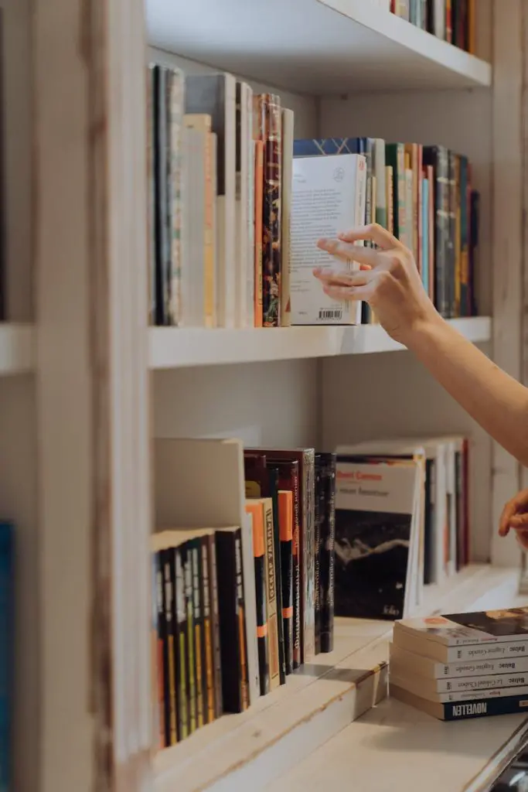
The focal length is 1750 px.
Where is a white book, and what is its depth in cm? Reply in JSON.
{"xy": [223, 126], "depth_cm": 172.2}
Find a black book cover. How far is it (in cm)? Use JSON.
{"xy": [162, 192], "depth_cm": 161.4}
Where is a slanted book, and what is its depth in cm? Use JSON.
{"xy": [318, 220], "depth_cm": 201.2}
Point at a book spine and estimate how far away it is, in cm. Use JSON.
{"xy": [150, 192], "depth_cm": 159.9}
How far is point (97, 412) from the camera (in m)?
1.451
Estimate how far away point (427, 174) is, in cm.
233.7
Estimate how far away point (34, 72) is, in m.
1.464
